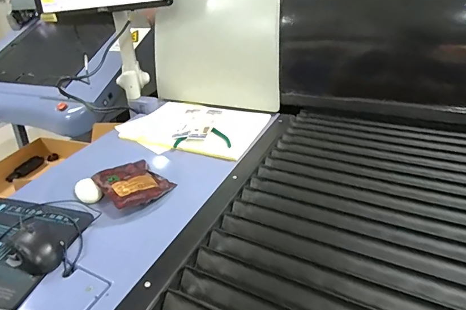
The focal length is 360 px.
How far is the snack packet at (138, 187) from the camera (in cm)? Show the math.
Edge pixels: (91, 177), (176, 185)
Physical size ~ 16.8 cm
Size in pixels = sqrt((176 - 91)**2 + (185 - 177)**2) = 85 px
Depth = focal length * physical size / size in pixels = 360 * 16.8 / 85 = 71.2 cm
